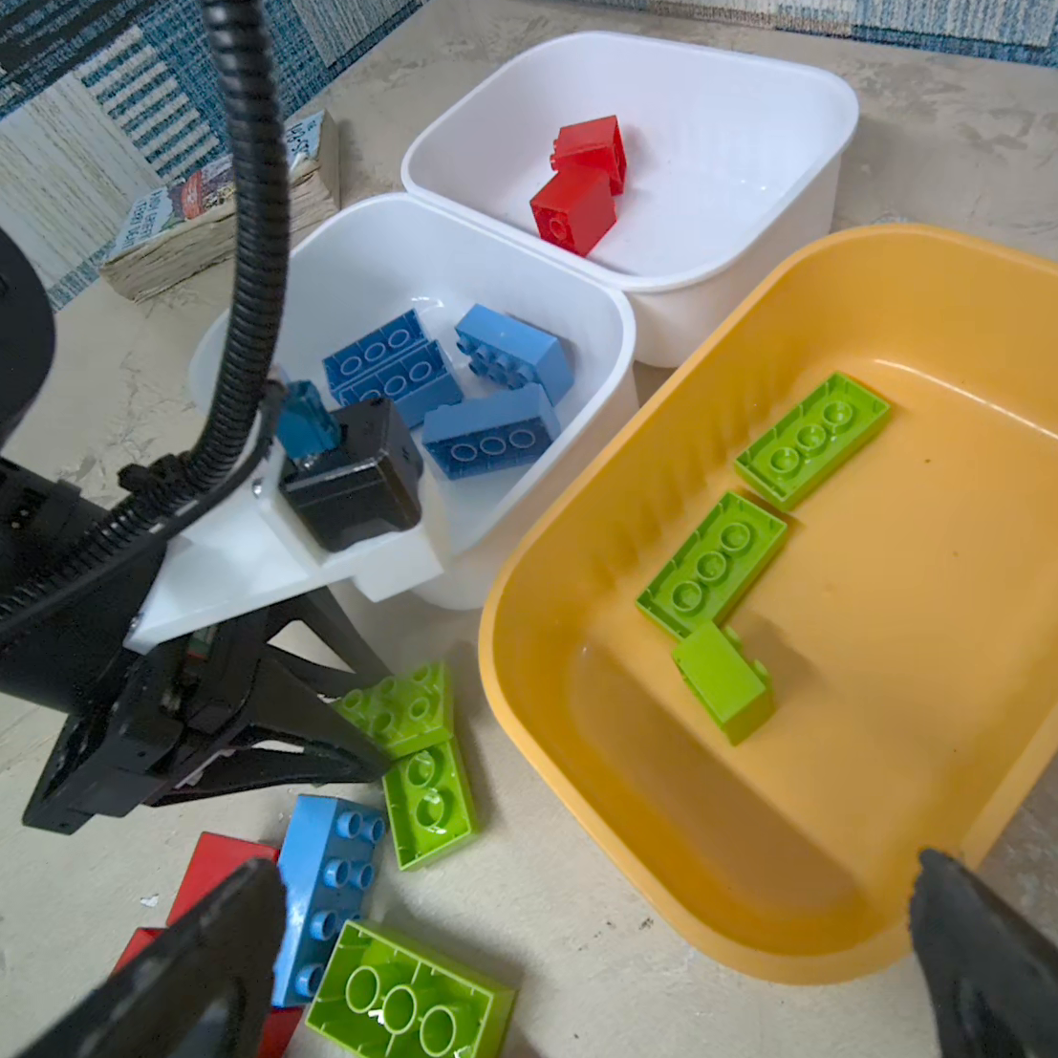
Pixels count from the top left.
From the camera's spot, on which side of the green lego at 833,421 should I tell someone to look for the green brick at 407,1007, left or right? left
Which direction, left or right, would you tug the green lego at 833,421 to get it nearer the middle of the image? left
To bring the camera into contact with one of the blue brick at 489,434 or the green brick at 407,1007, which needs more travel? the blue brick
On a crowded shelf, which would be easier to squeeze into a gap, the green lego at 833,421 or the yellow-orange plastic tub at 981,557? the green lego
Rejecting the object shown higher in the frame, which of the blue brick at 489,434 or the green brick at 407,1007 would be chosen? the green brick
